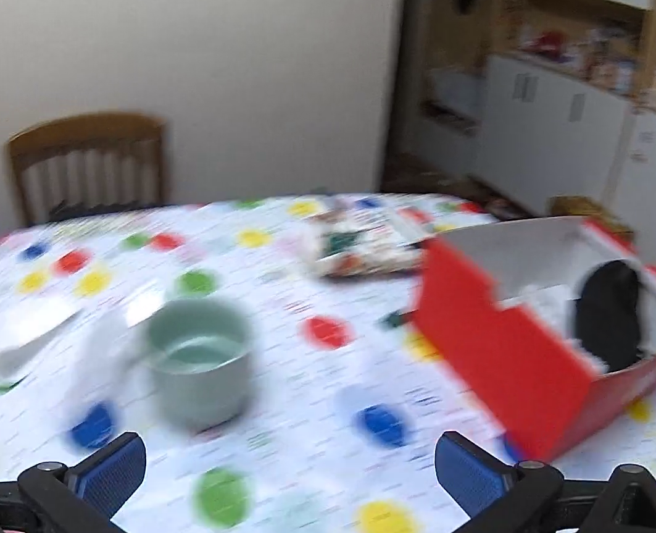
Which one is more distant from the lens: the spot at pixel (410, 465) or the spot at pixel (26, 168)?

spot at pixel (26, 168)

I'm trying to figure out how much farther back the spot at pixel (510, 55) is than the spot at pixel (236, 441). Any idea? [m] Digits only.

2.026

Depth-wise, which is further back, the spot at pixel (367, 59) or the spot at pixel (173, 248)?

spot at pixel (367, 59)

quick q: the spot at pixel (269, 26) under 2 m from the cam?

yes

